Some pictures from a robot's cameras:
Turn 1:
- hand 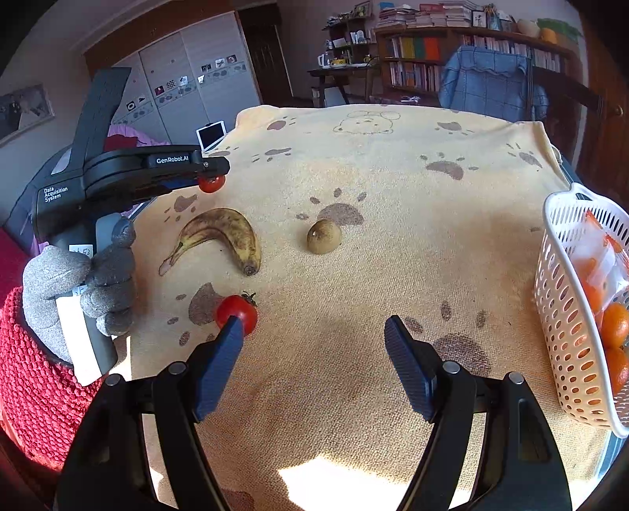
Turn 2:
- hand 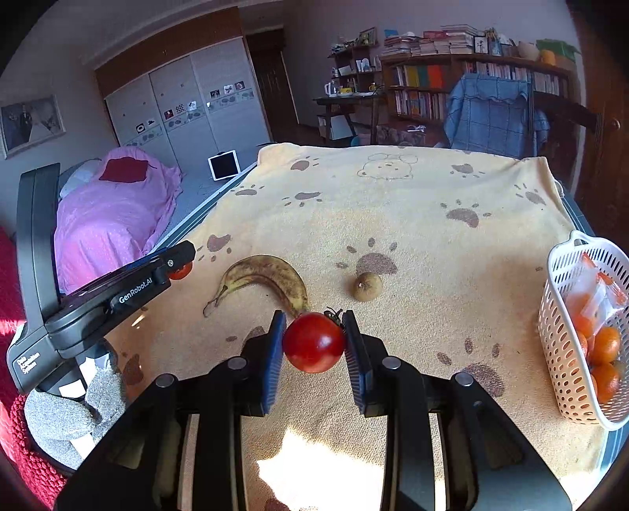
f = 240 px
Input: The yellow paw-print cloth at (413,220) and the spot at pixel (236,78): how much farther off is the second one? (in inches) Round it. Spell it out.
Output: Ninety-seven inches.
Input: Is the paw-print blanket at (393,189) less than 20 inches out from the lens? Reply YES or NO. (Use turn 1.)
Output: YES.
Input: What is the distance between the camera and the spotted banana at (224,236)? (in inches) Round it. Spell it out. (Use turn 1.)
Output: Eight inches.
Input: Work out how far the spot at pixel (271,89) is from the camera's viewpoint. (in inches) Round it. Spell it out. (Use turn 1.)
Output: One hundred sixty-two inches.
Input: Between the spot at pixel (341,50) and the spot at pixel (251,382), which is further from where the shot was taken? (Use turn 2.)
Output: The spot at pixel (341,50).
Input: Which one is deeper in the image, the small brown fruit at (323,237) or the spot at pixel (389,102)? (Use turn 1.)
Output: The spot at pixel (389,102).
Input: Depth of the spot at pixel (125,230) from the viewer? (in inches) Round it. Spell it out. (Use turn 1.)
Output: Five inches.
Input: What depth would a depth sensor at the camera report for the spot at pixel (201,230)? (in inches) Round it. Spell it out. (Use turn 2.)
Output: Fifteen inches.
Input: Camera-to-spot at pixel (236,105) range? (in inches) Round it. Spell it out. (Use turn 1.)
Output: One hundred nineteen inches.
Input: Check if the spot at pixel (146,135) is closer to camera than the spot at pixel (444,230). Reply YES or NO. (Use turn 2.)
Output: NO.
